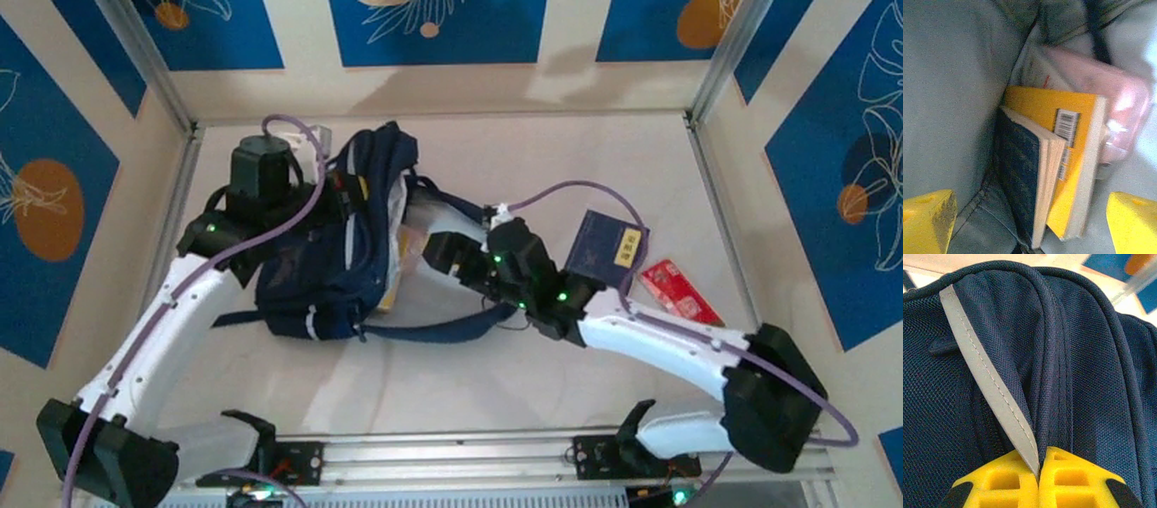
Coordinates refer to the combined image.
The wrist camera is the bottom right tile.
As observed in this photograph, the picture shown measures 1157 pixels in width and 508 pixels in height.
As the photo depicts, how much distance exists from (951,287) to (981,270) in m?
0.020

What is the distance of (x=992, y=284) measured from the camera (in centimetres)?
10.5

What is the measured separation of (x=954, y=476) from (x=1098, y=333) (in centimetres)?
10.0

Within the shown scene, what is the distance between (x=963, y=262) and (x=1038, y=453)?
0.532m

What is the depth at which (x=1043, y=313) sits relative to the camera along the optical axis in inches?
3.73

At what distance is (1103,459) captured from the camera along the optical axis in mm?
92

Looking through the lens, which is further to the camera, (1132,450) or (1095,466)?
(1132,450)

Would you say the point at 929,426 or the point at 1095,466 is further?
the point at 929,426

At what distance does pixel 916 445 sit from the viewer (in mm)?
100

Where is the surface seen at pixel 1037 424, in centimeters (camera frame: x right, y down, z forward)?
(0.3, 1.7, 8.0)

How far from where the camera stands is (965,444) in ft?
0.321

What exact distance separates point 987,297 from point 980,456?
75mm

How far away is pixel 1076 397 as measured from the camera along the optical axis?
0.102 metres

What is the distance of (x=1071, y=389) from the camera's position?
10.3cm

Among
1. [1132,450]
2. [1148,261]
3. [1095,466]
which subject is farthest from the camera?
[1148,261]

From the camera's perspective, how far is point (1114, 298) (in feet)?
2.639

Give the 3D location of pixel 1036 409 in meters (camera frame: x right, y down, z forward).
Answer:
(0.003, 0.011, 0.083)
